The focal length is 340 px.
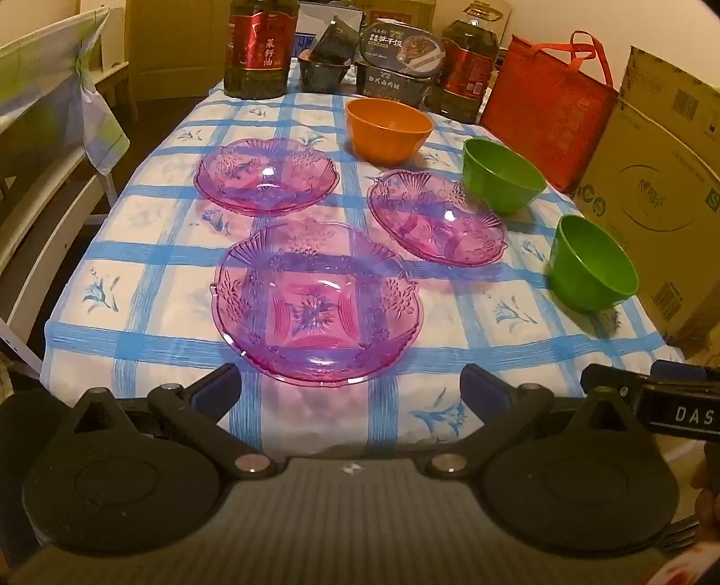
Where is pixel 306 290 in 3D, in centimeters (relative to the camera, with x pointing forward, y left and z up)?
(32.7, 4.4, -0.5)

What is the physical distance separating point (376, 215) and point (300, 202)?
10.5 cm

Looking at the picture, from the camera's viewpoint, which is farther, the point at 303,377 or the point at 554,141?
the point at 554,141

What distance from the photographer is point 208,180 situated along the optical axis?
1.241 ft

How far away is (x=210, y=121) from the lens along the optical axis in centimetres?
54.4

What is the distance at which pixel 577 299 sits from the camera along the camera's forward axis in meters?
0.358

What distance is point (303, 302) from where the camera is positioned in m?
0.317

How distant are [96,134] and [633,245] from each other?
1.276m

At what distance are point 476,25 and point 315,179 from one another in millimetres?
643

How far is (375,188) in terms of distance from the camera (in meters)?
0.397

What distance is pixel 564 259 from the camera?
0.351 meters

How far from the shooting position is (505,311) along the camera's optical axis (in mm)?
352

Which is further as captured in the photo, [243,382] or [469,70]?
[469,70]

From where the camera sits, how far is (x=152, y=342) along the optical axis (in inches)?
10.05

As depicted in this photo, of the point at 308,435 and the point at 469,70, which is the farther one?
the point at 469,70

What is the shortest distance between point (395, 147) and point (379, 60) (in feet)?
1.280

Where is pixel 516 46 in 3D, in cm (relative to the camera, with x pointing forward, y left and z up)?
(59.4, -40.6, 58.4)

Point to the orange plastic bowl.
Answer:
[389,131]
